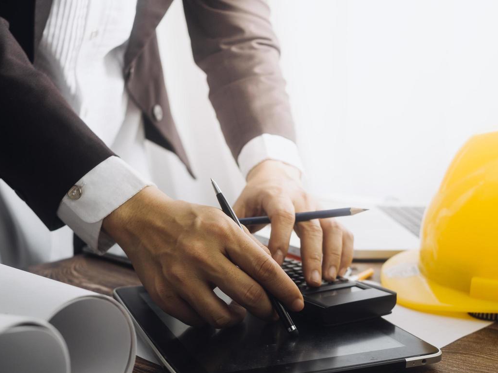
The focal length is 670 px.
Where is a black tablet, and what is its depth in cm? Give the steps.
Location: (270, 351)
Edges: (139, 334), (441, 357)
Span in the image = √((441 − 139)² + (357 − 334)²) = 303 px
Real span ≈ 21.4 cm
Distance from the camera = focal length × real span / span in the image = 670 × 21.4 / 303 = 47.3 cm
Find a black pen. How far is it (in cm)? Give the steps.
Location: (272, 299)
Edges: (211, 179), (294, 334)
Span in the image = √((294 − 211)² + (334 − 179)²) = 176 px
Real span ≈ 13.2 cm
Distance from the camera = focal length × real span / span in the image = 670 × 13.2 / 176 = 50.2 cm
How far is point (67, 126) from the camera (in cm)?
53.9
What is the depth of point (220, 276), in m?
0.490
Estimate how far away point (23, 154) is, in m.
0.541
